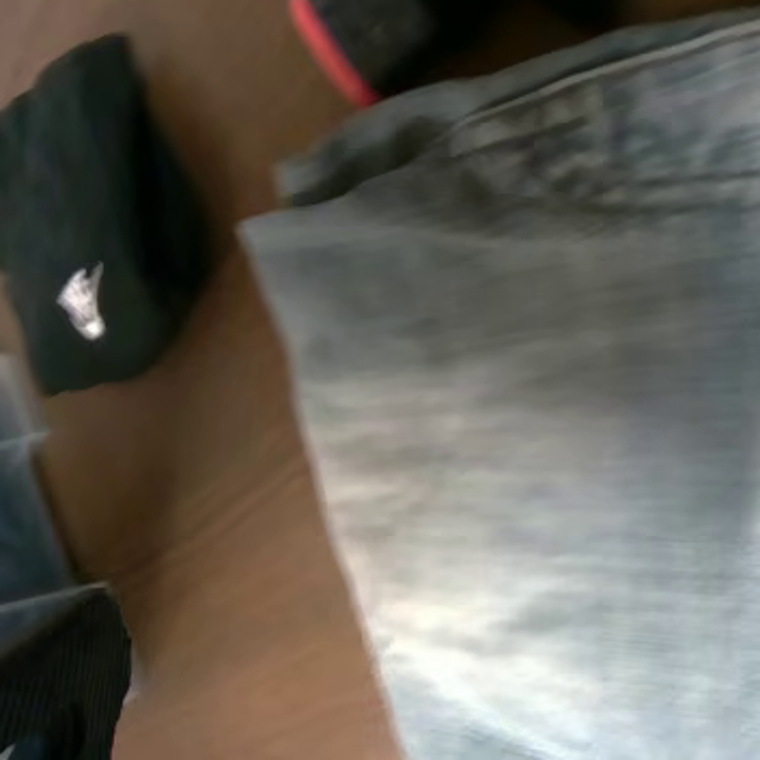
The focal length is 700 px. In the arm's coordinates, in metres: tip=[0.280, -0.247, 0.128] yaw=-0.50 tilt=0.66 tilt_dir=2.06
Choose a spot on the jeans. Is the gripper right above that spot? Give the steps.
Jeans: pixel (687, 371)
Spot straight below the gripper: (670, 483)
Offset right in the image: about 0.005 m
Offset up in the image: about 0.029 m
Image right, in the arm's axes = (cos(yaw), sin(yaw)) = (cos(-0.50), sin(-0.50)) = (0.878, -0.479)
Image up, in the arm's axes = (-sin(yaw), cos(yaw)) = (0.479, 0.878)
Move = offset right * image right + offset up * image up = 0.005 * (0.878, -0.479) + 0.029 * (0.479, 0.878) = (0.018, 0.023) m
New position = tip + move = (0.280, -0.247) + (0.018, 0.023) = (0.298, -0.224) m
Length of the move = sqrt(0.018^2 + 0.023^2) = 0.029 m
Lined up (within 0.02 m)? 0.029 >= 0.02, so no
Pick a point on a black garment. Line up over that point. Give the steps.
Black garment: pixel (89, 214)
Spot straight below the gripper: (670, 483)
Offset right in the image: about -0.277 m
Offset up in the image: about 0.087 m
Image right, in the arm's axes = (cos(yaw), sin(yaw)) = (cos(-0.50), sin(-0.50)) = (0.878, -0.479)
Image up, in the arm's axes = (-sin(yaw), cos(yaw)) = (0.479, 0.878)
Move = offset right * image right + offset up * image up = -0.277 * (0.878, -0.479) + 0.087 * (0.479, 0.878) = (-0.202, 0.209) m
New position = tip + move = (0.280, -0.247) + (-0.202, 0.209) = (0.078, -0.038) m
Length of the move = sqrt((-0.202)^2 + 0.209^2) = 0.291 m
Lined up before moving (within 0.02 m)? 0.291 >= 0.02, so no
